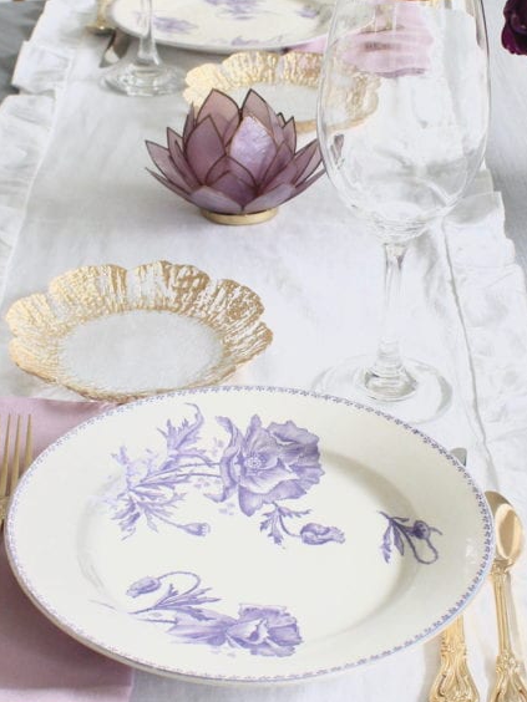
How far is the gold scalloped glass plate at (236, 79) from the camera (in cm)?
103.4
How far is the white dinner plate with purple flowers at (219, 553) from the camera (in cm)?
54.2
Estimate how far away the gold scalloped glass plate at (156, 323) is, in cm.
71.9
